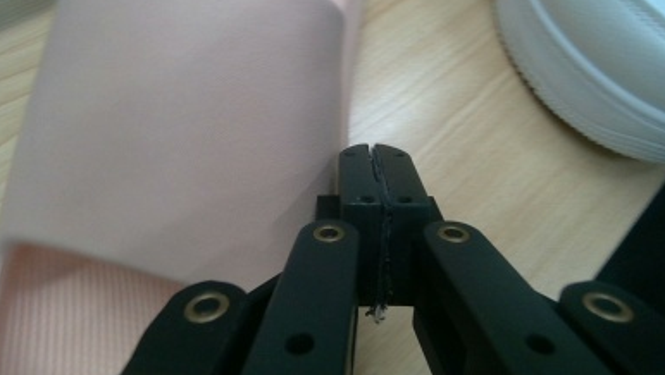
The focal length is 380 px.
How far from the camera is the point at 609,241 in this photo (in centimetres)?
15.6

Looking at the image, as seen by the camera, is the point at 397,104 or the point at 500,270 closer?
the point at 500,270

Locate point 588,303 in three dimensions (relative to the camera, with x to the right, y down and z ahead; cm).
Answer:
(4.2, 1.9, 5.9)

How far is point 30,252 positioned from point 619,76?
22.2cm

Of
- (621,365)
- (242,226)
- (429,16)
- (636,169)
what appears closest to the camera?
(621,365)

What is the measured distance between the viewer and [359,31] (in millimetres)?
190

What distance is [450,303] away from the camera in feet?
0.210

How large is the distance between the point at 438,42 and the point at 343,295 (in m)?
0.169

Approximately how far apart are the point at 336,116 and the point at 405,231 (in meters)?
0.093

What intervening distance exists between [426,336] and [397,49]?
0.150 m

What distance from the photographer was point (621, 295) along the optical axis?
0.199ft

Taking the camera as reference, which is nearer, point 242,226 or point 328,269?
point 328,269

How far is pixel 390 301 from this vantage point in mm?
86

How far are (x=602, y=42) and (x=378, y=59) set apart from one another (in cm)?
9.5

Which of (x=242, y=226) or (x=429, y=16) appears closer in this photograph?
(x=242, y=226)

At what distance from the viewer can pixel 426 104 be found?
176mm

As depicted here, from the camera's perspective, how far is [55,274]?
12.2 cm

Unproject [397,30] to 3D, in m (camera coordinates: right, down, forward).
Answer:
(0.034, -0.082, 0.193)

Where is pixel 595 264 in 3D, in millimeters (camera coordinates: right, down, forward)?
(110, 32, 152)

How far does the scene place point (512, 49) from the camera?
187 millimetres

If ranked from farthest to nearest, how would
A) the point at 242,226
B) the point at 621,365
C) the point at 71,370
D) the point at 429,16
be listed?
the point at 429,16, the point at 242,226, the point at 71,370, the point at 621,365

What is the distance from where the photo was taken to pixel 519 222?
0.156 metres

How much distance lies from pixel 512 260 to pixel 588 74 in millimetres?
84
